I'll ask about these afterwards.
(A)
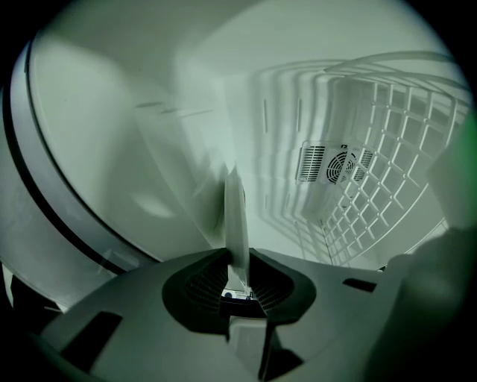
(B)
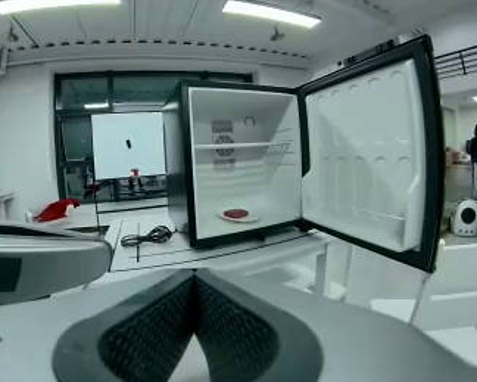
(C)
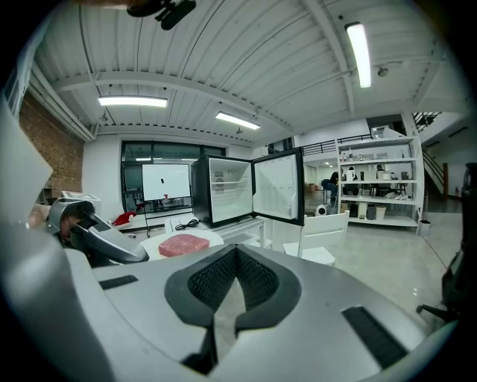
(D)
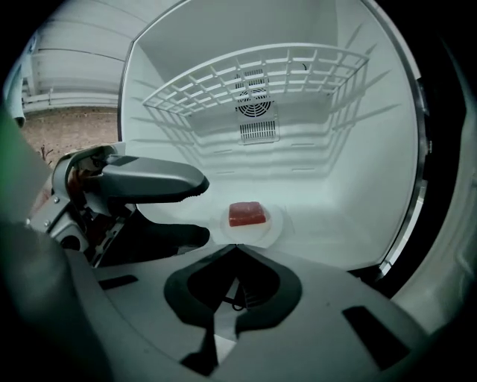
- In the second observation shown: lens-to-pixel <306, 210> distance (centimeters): 70
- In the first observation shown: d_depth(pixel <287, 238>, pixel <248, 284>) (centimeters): 19
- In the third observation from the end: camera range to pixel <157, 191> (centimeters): 349
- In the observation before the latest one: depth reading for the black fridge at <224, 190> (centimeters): 102
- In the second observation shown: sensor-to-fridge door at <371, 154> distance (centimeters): 51
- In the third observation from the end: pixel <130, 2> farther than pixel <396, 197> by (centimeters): 136
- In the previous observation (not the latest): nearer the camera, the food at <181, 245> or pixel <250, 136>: food at <181, 245>
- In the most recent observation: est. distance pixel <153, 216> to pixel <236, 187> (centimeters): 22
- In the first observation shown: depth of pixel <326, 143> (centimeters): 18
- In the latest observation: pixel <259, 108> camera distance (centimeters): 23
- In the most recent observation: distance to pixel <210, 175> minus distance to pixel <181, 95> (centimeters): 18
